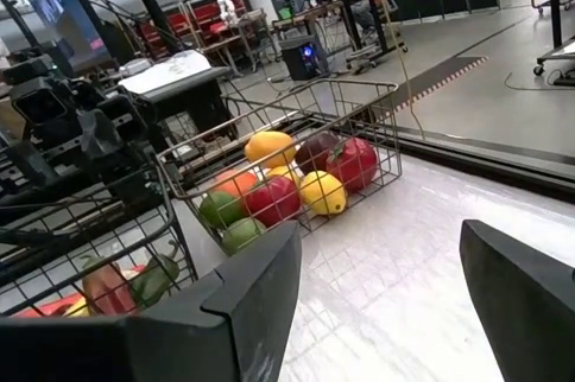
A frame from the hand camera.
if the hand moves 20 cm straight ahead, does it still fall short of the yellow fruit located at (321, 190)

yes

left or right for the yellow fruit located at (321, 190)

left

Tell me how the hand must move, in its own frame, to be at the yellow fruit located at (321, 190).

left 4.0 cm, down 13.3 cm, forward 34.6 cm

